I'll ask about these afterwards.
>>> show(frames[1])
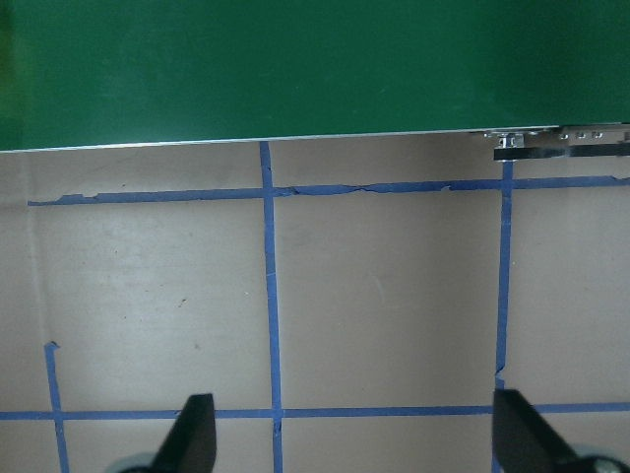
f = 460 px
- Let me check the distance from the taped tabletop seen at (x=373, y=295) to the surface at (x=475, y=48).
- 0.247 m.
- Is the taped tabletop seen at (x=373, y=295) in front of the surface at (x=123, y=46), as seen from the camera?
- Nope.
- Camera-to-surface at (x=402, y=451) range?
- 0.499 m.
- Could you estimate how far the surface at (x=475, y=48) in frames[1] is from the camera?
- 0.367 m.
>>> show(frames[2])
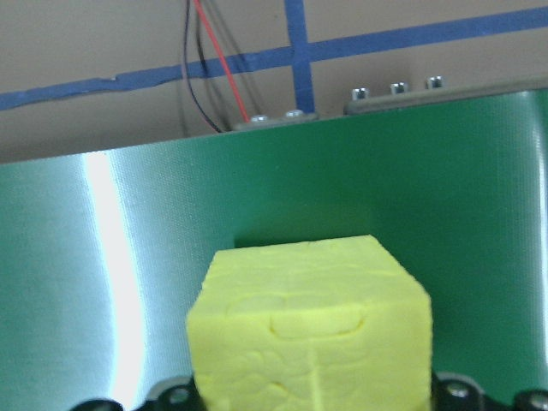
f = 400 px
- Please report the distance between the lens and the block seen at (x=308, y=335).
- 0.106 m.
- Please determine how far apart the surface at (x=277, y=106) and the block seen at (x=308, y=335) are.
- 0.145 m.
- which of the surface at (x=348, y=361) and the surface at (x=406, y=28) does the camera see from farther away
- The surface at (x=406, y=28).
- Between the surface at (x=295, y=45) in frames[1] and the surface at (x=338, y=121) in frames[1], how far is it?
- 0.070 m.
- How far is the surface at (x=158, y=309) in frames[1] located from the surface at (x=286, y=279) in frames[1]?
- 0.141 m.
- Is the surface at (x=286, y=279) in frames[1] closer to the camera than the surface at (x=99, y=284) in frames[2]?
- Nope.
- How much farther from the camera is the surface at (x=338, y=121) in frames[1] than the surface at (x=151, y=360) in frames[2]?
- 0.198 m.
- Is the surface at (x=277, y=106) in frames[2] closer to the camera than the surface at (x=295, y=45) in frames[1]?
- Yep.
